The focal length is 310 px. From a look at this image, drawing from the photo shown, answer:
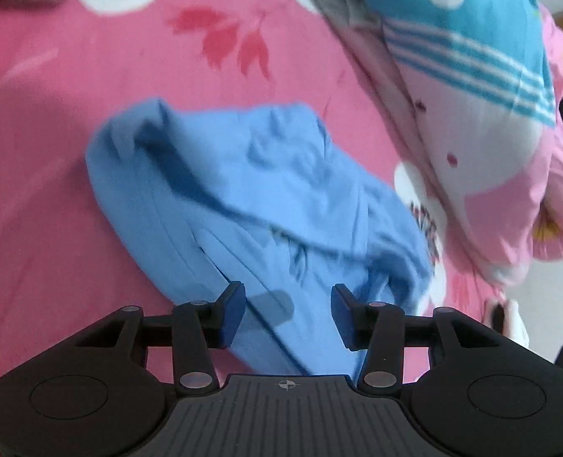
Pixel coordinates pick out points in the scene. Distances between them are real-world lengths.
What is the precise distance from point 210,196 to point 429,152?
1.136ft

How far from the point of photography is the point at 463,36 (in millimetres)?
274

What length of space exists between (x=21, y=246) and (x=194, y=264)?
10.5 cm

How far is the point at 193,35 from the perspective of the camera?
229 mm

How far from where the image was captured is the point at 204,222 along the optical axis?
18.9 cm

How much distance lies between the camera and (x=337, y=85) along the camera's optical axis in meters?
0.354

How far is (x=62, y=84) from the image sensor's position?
153 millimetres

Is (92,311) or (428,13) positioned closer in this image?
(92,311)

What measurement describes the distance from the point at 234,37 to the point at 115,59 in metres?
0.124

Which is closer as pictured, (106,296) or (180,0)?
(106,296)

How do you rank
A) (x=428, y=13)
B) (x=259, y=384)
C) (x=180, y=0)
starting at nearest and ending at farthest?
1. (x=259, y=384)
2. (x=180, y=0)
3. (x=428, y=13)

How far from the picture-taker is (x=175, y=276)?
0.172 m

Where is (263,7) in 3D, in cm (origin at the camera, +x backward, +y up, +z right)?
(-29.5, 25.1, -2.2)

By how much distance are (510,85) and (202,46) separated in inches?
13.44

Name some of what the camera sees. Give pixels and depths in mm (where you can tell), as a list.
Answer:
- bunched blue-and-pink quilt [473, 68]: 287 mm
- crumpled light-blue garment [254, 193]
- pink flowered bedsheet [58, 131]: 151 mm

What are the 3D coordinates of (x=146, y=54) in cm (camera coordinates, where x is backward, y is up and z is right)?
(-19.8, 13.2, -10.4)

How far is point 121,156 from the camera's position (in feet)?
0.500

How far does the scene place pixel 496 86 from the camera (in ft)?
0.922
